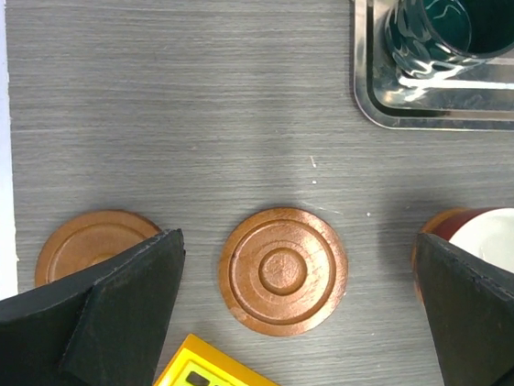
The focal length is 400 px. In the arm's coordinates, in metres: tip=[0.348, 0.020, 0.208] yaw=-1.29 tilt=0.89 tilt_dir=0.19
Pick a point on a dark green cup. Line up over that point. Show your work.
Dark green cup: pixel (463, 14)
Where the gripper would land: (276, 216)
Offset right in the image: about 0.161 m
Offset up in the image: about 0.175 m
Image right, in the arm's axes = (cos(yaw), sin(yaw)) = (cos(-1.29), sin(-1.29)) = (0.277, -0.961)
Image up, in the arm's axes = (-sin(yaw), cos(yaw)) = (0.961, 0.277)
Move = offset right * image right + offset up * image up = 0.161 * (0.277, -0.961) + 0.175 * (0.961, 0.277) = (0.213, -0.106) m
New position = tip + move = (0.348, 0.020) + (0.213, -0.106) = (0.561, -0.086) m
Length of the move = sqrt(0.213^2 + (-0.106)^2) = 0.238 m
Lined up already (within 0.02 m)? 0.238 >= 0.02, so no
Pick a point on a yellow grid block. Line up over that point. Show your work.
Yellow grid block: pixel (206, 381)
Where the gripper would land: (276, 216)
Offset right in the image: about -0.055 m
Offset up in the image: about -0.128 m
Image right, in the arm's axes = (cos(yaw), sin(yaw)) = (cos(-1.29), sin(-1.29)) = (0.277, -0.961)
Image up, in the arm's axes = (-sin(yaw), cos(yaw)) = (0.961, 0.277)
Move = offset right * image right + offset up * image up = -0.055 * (0.277, -0.961) + (-0.128) * (0.961, 0.277) = (-0.138, 0.017) m
New position = tip + move = (0.348, 0.020) + (-0.138, 0.017) = (0.210, 0.037) m
Length of the move = sqrt((-0.138)^2 + 0.017^2) = 0.139 m
Lined up already (within 0.02 m)? 0.139 >= 0.02, so no
